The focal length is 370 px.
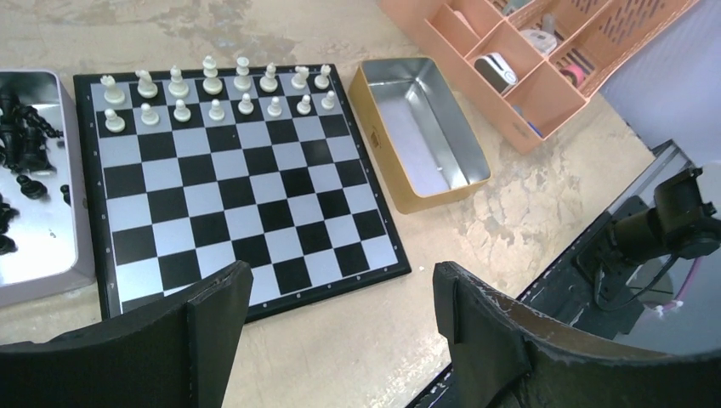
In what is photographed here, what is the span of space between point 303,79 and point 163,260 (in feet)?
0.816

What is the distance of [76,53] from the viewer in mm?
385

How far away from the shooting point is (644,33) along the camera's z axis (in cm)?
59.9

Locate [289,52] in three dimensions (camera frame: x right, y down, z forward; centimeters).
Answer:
(-10.0, -20.3, 47.7)

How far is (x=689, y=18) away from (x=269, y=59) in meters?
0.652

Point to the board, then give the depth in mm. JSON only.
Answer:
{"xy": [246, 204], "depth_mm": 364}

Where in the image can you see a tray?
[50,263]

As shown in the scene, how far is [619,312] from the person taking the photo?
0.471m

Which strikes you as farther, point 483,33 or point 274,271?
point 483,33

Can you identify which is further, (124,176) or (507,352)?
(124,176)

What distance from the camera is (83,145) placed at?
1.107 ft

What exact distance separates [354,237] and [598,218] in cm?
39.1

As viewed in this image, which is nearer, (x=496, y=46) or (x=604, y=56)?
(x=496, y=46)

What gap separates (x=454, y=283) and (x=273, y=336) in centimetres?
26.4

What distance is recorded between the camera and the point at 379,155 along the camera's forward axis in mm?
437

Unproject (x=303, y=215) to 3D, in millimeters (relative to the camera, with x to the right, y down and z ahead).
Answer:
(-64, 8, 379)

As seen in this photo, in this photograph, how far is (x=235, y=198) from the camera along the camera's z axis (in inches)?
14.27

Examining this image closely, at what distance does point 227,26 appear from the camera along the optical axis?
46.2 cm

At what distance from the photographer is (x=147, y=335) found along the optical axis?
0.247ft
